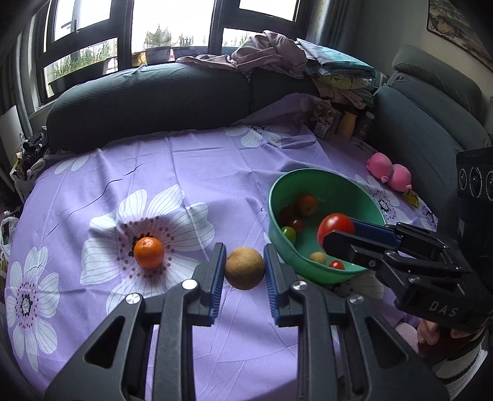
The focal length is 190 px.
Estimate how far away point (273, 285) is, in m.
0.08
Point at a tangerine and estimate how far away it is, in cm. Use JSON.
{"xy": [148, 252], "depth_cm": 22.3}
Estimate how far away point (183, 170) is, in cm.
39.5
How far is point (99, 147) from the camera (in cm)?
44.0
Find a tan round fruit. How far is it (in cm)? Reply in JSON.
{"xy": [244, 267], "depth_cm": 9.9}
